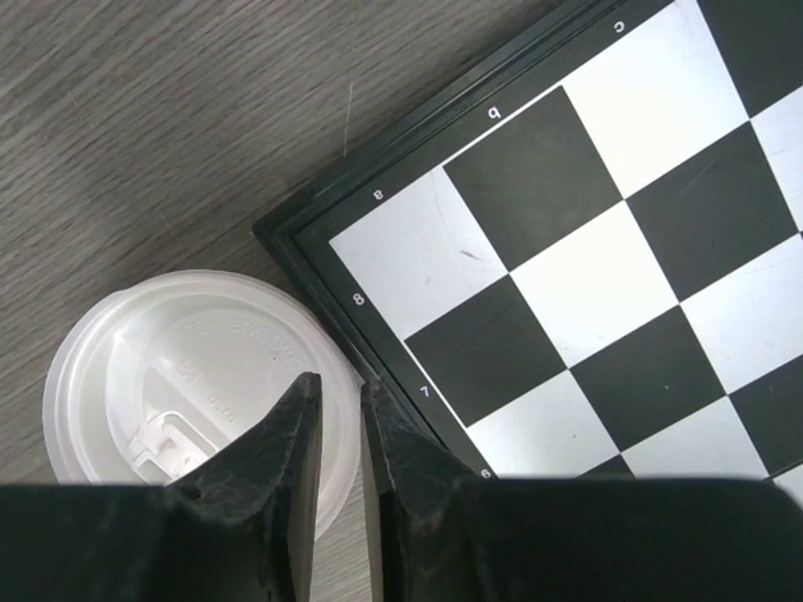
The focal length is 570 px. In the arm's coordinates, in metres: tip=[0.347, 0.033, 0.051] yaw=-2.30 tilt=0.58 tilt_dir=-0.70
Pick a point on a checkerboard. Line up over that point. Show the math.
Checkerboard: pixel (635, 276)
Spot straight below the gripper: (341, 367)
Error right in the picture ≈ 0.082 m
Error up in the picture ≈ 0.027 m
Picture right, in the arm's axes = (cos(yaw), sin(yaw)) = (cos(-2.30), sin(-2.30)) = (-0.666, -0.746)
Picture up, in the arm's axes = (-sin(yaw), cos(yaw)) = (0.746, -0.666)
Move = error right × picture right + error up × picture up = 0.082 × (-0.666, -0.746) + 0.027 × (0.746, -0.666) = (-0.034, -0.079) m
Goal = tip + move = (0.347, 0.033) + (-0.034, -0.079) = (0.313, -0.046) m
Distance to move = √((-0.034)² + (-0.079)²) = 0.086 m
Lined up already (within 0.02 m)? 0.086 ≥ 0.02, so no
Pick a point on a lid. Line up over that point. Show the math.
Lid: pixel (181, 357)
Spot straight below the gripper: (341, 367)
Error right in the picture ≈ -0.047 m
Error up in the picture ≈ 0.002 m
Picture right, in the arm's axes = (cos(yaw), sin(yaw)) = (cos(-2.30), sin(-2.30)) = (-0.666, -0.746)
Picture up, in the arm's axes = (-sin(yaw), cos(yaw)) = (0.746, -0.666)
Move = error right × picture right + error up × picture up = -0.047 × (-0.666, -0.746) + 0.002 × (0.746, -0.666) = (0.033, 0.034) m
Goal = tip + move = (0.347, 0.033) + (0.033, 0.034) = (0.380, 0.067) m
Distance to move = √(0.033² + 0.034²) = 0.047 m
Lined up already (within 0.02 m)? 0.047 ≥ 0.02, so no
